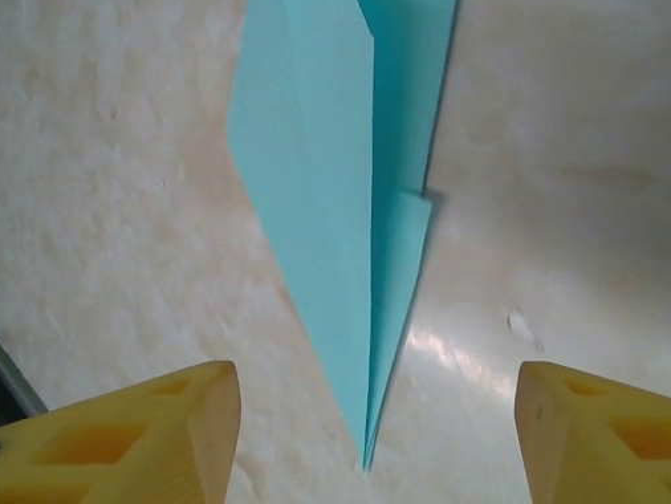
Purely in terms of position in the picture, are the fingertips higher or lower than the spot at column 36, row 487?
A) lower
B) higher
B
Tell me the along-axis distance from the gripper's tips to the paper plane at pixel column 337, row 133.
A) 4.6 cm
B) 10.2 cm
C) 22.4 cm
B
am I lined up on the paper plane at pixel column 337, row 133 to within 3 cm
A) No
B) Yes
B
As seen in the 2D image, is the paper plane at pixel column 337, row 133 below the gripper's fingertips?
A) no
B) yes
A
